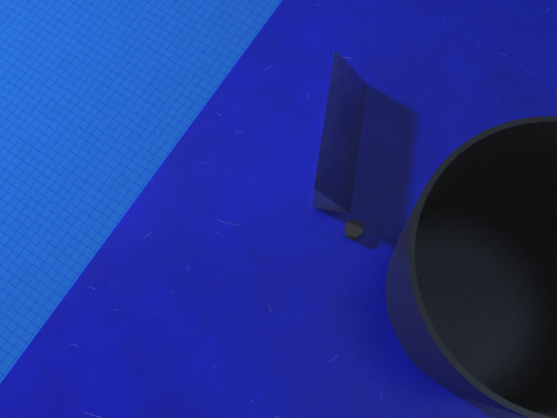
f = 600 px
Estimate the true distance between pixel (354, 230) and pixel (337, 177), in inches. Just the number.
2
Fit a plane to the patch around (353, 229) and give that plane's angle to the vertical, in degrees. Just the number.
90
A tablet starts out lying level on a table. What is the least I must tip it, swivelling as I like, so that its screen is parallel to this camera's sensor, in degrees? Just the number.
15
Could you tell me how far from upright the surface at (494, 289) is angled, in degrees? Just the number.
90
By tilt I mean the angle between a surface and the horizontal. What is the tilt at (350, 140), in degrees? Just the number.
60
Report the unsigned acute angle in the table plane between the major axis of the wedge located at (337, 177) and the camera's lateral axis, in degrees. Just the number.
81
